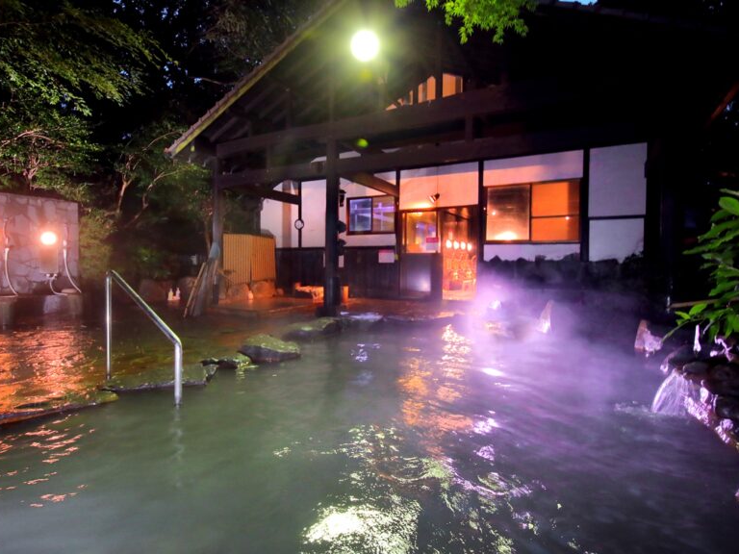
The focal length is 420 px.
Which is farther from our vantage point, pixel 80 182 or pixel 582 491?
pixel 80 182

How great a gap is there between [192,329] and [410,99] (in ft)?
28.1

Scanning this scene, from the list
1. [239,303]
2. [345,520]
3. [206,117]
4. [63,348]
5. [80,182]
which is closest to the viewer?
[345,520]

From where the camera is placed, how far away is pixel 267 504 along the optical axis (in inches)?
113

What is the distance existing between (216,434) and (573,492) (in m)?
3.07

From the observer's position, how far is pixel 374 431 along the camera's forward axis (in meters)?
4.13

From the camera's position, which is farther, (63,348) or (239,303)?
(239,303)

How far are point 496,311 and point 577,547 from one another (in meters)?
8.89

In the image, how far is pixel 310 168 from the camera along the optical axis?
10062 millimetres

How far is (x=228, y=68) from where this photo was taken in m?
15.3

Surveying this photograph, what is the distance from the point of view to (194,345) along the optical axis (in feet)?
23.9

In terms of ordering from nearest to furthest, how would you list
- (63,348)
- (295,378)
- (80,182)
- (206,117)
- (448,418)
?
(448,418) < (295,378) < (63,348) < (206,117) < (80,182)

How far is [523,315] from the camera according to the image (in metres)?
10.4

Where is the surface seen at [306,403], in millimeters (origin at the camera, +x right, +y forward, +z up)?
(-739, 4866, -1472)

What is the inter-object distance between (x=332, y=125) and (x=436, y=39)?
286 centimetres

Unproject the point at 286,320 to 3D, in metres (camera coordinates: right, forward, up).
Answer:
(-2.05, 10.25, -1.07)

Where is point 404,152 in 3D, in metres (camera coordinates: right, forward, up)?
(0.76, 9.25, 2.73)

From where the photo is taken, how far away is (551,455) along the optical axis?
146 inches

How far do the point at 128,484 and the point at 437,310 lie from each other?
9547mm

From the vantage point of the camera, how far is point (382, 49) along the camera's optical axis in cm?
911

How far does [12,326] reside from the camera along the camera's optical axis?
29.8 ft

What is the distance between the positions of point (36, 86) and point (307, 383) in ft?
16.8

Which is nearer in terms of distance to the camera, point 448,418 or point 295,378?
point 448,418
